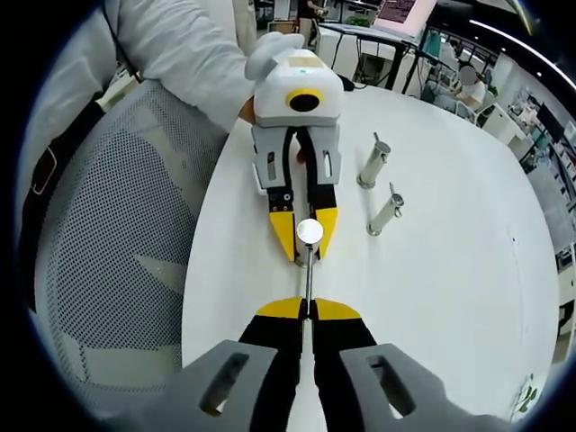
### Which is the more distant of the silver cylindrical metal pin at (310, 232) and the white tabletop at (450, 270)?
the white tabletop

